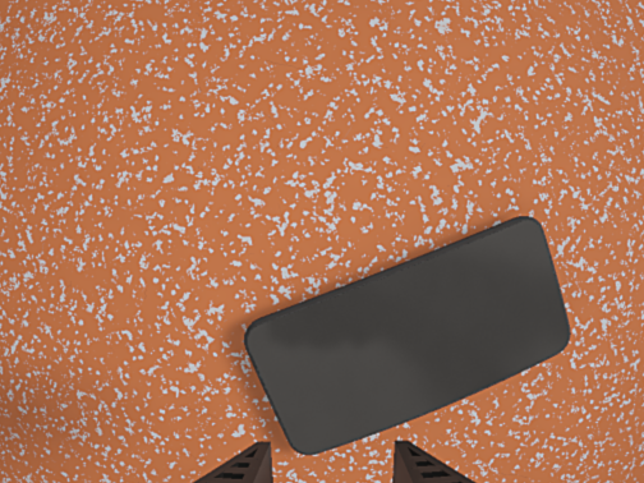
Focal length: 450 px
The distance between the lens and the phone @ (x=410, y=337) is 19 centimeters.
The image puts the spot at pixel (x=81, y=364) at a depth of 19 centimeters.
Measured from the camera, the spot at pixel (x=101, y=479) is 20 centimeters away.
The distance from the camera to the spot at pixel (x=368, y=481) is 20 centimeters.
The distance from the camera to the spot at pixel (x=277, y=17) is 19 centimeters.
